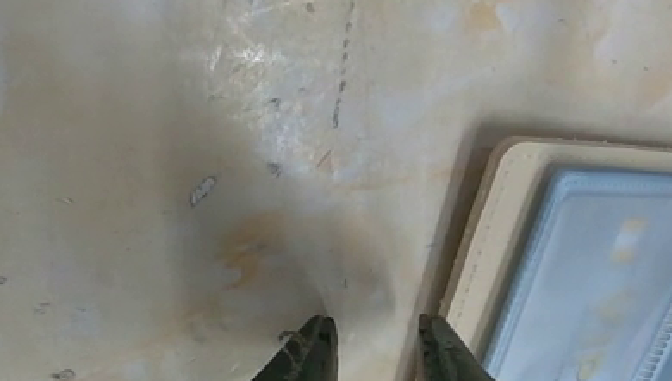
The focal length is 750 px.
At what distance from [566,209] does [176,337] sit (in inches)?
3.26

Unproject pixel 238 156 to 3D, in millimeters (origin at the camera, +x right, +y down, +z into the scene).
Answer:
(-16, -6, 129)

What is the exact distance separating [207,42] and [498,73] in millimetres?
58

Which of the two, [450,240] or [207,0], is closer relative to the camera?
[207,0]

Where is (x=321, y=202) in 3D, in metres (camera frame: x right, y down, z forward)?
(-0.003, 0.002, 0.140)

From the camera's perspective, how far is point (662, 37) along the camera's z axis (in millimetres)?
159

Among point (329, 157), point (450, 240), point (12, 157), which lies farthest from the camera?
point (450, 240)

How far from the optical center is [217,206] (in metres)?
0.131

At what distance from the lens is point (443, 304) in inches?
6.22

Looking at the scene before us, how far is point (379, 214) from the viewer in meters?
0.146

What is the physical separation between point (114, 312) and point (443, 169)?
68 millimetres

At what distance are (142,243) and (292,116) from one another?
34 mm

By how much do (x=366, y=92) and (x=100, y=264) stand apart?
2.15 inches

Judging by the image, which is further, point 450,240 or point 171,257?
point 450,240

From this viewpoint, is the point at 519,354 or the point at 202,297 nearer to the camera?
the point at 202,297

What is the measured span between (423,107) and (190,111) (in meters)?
0.044

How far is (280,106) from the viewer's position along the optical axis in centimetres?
12.9

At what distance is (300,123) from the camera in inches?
5.17

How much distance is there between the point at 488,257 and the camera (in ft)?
0.505

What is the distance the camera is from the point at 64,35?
11.1cm

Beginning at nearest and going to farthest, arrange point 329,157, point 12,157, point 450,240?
point 12,157 → point 329,157 → point 450,240

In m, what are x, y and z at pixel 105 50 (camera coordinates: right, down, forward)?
(-0.034, -0.021, 0.114)

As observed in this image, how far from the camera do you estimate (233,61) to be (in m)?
0.122
